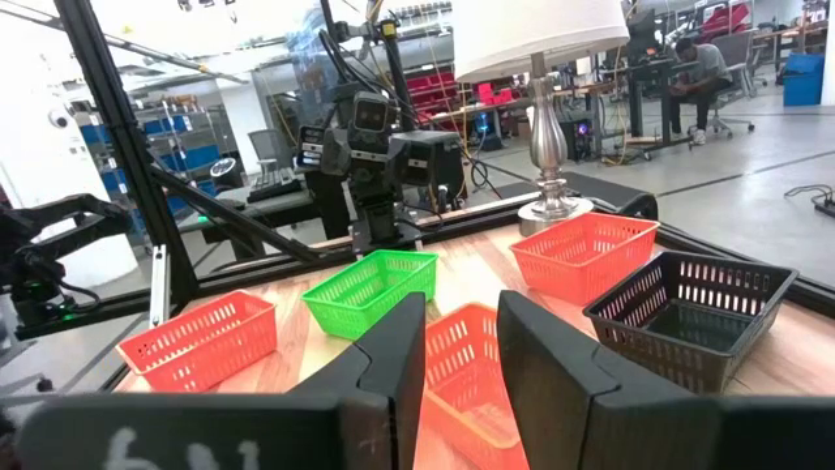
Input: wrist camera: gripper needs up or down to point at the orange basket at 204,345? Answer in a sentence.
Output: Nudge it down.
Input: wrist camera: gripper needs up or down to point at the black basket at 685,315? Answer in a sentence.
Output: Nudge it down.
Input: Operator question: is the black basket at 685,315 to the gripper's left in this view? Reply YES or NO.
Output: NO
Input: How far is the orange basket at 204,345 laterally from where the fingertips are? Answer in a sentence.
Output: It comes to 24.8 cm to the left.
